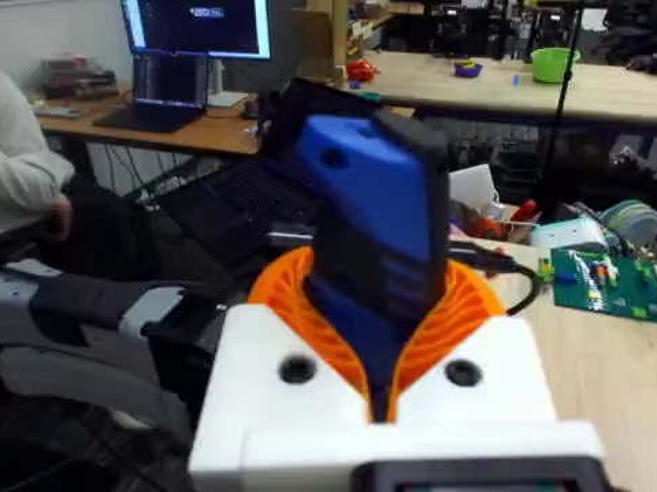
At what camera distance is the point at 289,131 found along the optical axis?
44.41 inches

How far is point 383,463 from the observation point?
0.351 feet

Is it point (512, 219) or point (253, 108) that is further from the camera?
point (253, 108)

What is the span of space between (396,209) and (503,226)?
0.949 metres

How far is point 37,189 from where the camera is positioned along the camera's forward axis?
1.391 meters

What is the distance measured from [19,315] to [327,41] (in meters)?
2.009

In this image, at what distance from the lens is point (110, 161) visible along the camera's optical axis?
280.7 centimetres

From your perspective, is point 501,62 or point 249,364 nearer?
point 249,364

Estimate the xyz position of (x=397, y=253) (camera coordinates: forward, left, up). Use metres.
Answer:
(0.157, -0.022, -0.002)

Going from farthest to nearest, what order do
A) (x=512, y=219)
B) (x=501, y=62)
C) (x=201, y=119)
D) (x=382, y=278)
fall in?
(x=501, y=62), (x=201, y=119), (x=512, y=219), (x=382, y=278)

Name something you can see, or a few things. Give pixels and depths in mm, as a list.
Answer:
- screwdriver (378, 205): 150 mm

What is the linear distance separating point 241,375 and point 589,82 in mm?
2478

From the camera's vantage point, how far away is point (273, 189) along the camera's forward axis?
105.1 centimetres

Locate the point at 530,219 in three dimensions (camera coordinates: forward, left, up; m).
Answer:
(1.058, -0.438, 0.058)

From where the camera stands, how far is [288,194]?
102.3 cm

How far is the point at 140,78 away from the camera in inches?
76.50

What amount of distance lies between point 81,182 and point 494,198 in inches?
49.32

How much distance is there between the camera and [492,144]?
9.463ft
